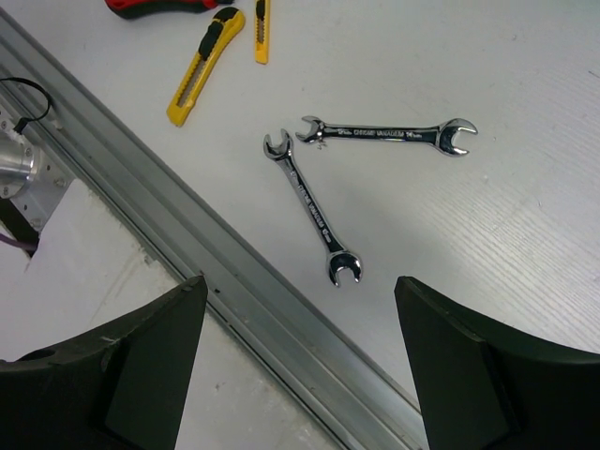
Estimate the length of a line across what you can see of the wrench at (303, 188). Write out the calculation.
Physical size ≈ 12.7 cm
Endpoints: (280, 144), (344, 268)
Apparent size = sqrt((344 - 280)^2 + (268 - 144)^2) = 140 px
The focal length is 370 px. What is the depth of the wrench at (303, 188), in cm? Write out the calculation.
Depth = focal length * physical size / apparent size = 370 * 12.7 / 140 = 33.6 cm
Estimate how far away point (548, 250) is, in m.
0.266
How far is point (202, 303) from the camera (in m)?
0.146
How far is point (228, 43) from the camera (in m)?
0.365
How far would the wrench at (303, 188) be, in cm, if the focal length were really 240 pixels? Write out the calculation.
Depth = focal length * physical size / apparent size = 240 * 12.7 / 140 = 21.8 cm
